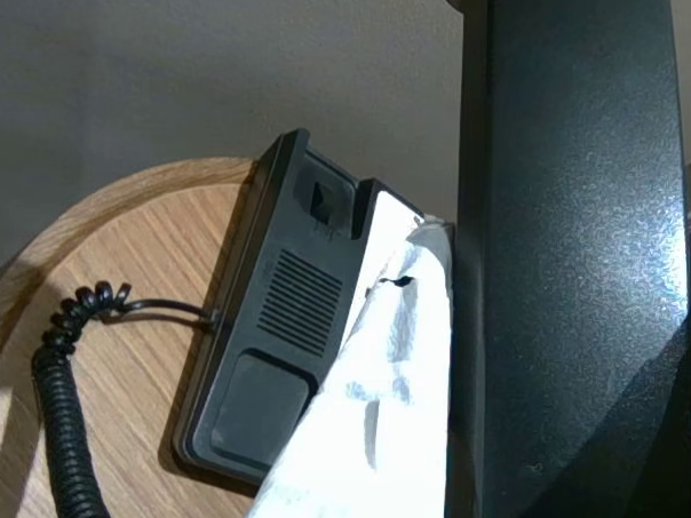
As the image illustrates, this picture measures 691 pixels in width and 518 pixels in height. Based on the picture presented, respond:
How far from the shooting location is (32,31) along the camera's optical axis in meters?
0.53

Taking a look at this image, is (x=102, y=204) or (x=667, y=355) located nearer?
(x=667, y=355)

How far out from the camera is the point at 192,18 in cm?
51.7

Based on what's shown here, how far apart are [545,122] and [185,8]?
0.45 m

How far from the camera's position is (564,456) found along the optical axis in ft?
0.29

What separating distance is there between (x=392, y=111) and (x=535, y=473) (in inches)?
21.33

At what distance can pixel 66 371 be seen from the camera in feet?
1.25

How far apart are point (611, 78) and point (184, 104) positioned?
0.53m

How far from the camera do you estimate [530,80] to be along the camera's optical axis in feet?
0.35

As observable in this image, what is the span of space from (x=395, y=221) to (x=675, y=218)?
0.41 meters

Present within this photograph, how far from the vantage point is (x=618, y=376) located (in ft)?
0.30

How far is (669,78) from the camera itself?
105 millimetres

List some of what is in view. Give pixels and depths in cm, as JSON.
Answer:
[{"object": "black phone handset", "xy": [566, 95], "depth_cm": 10.5}]

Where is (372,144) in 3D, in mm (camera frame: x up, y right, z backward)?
(99, 27, -655)

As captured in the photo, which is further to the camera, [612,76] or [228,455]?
[228,455]

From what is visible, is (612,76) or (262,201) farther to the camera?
(262,201)

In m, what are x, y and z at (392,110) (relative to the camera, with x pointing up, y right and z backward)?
(0.120, 0.041, -0.609)

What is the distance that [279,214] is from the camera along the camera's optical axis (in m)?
0.45
